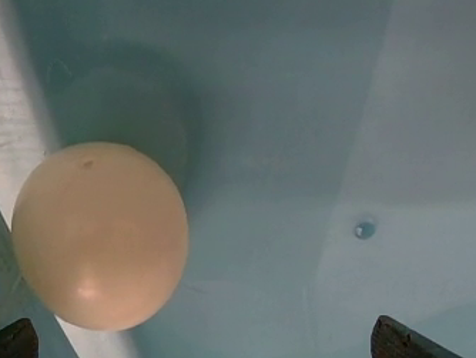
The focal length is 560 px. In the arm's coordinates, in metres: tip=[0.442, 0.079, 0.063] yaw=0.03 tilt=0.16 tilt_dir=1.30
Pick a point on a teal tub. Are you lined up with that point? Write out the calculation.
Teal tub: at (389, 86)
Going straight down, the gripper lands at: (190, 211)
Error right in the picture ~ 0.058 m
Error up in the picture ~ 0.042 m
Picture right, in the arm's axes = (cos(yaw), sin(yaw)) = (cos(0.03), sin(0.03)) = (1.000, 0.030)
Picture up, in the arm's axes = (-sin(yaw), cos(yaw)) = (-0.030, 1.000)
Move = error right * picture right + error up * picture up = 0.058 * (1.000, 0.030) + 0.042 * (-0.030, 1.000) = (0.057, 0.044) m
Target = tip + move = (0.442, 0.079) + (0.057, 0.044) = (0.499, 0.123) m
Length of the move = sqrt(0.057**2 + 0.044**2) = 0.072 m
Lined up (within 0.02 m)? 0.072 >= 0.02, so no
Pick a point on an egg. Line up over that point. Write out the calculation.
Egg: at (100, 236)
Going straight down, the gripper lands at: (190, 211)
Error right in the picture ~ -0.022 m
Error up in the picture ~ 0.029 m, ignoring height (the point only appears below the landing spot because of the viewpoint)
Picture right, in the arm's axes = (cos(yaw), sin(yaw)) = (cos(0.03), sin(0.03)) = (1.000, 0.030)
Picture up, in the arm's axes = (-sin(yaw), cos(yaw)) = (-0.030, 1.000)
Move = error right * picture right + error up * picture up = -0.022 * (1.000, 0.030) + 0.029 * (-0.030, 1.000) = (-0.023, 0.028) m
Target = tip + move = (0.442, 0.079) + (-0.023, 0.028) = (0.419, 0.107) m
Length of the move = sqrt((-0.023)**2 + 0.028**2) = 0.036 m
Already lined up (within 0.02 m)? 0.036 >= 0.02, so no
